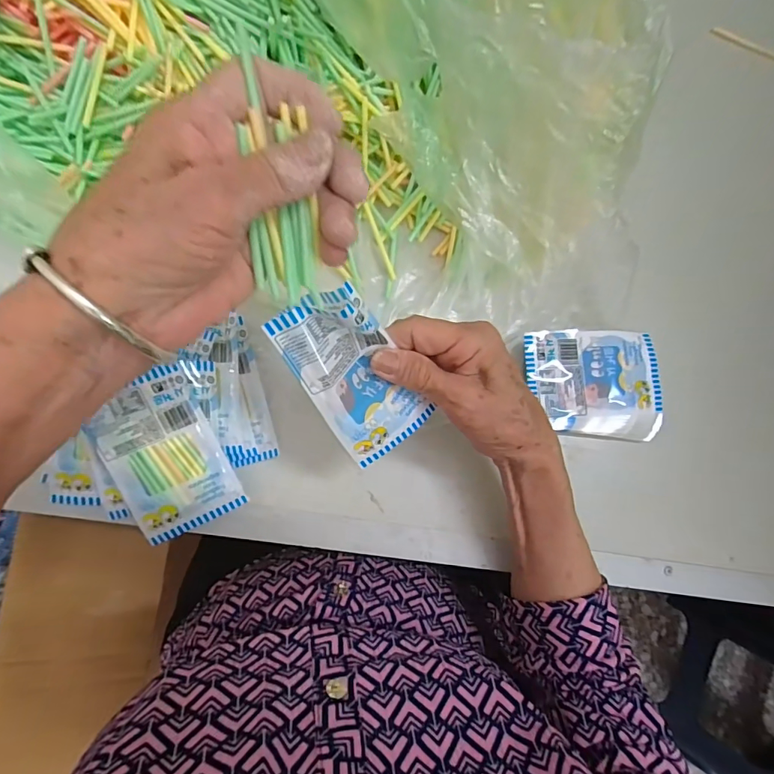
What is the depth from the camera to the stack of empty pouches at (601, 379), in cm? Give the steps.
Edges: (527, 385), (661, 386)
Real size across the view ≈ 10.3 cm
Size in the image = √((661 - 527)² + (386 - 385)²) = 134 px
Focal length ≈ 450 px
Depth = focal length × real size / size in the image = 450 × 10.3 / 134 = 34.6 cm
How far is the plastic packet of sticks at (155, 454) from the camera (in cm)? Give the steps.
Edges: (126, 387), (199, 527)
Real size across the view ≈ 10.2 cm
Size in the image = √((199 - 126)² + (527 - 387)²) = 158 px
Depth = focal length × real size / size in the image = 450 × 10.2 / 158 = 29.1 cm
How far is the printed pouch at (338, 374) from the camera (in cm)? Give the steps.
Edges: (303, 298), (400, 442)
Real size across the view ≈ 9.5 cm
Size in the image = √((400 - 303)² + (442 - 298)²) = 174 px
Depth = focal length × real size / size in the image = 450 × 9.5 / 174 = 24.6 cm
